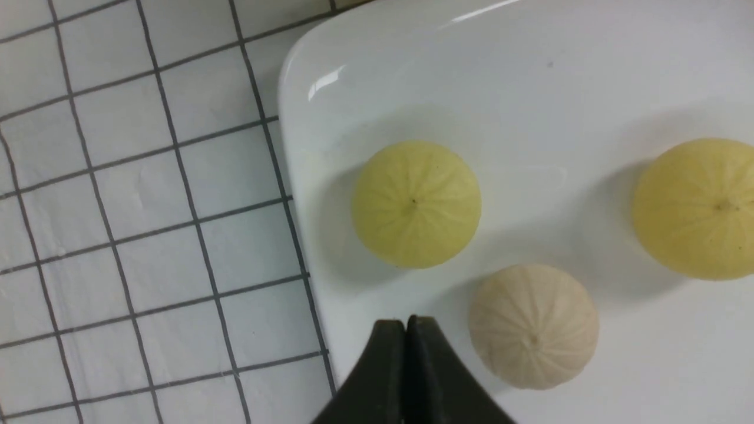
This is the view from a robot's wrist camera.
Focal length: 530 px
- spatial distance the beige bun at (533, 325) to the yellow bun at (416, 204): 6 centimeters.
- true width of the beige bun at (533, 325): 5 centimeters.
